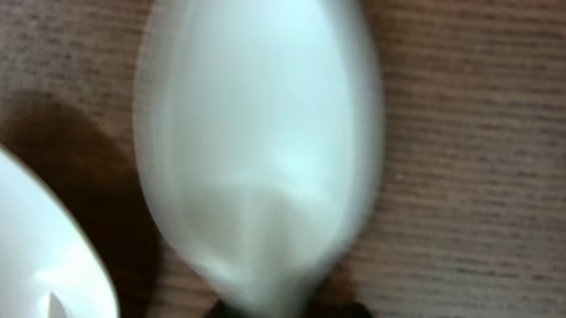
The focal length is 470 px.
(1) Give me the depth of the spot at (x=344, y=89). (in mm)
Solution: around 83 mm
(2) In this picture, how far from the camera is the spot at (x=327, y=102), in mm?
Solution: around 83 mm
(3) Depth reading at the spot at (x=533, y=221), in mm?
Solution: around 93 mm
(4) camera to the spot at (x=463, y=85) distance pls
(in mm)
Solution: around 88 mm
(5) What's the range from the camera to the spot at (x=152, y=133), in mm?
Solution: around 88 mm
(6) How far off is the spot at (x=260, y=162) from whoever took this picture, in mm?
Solution: around 86 mm
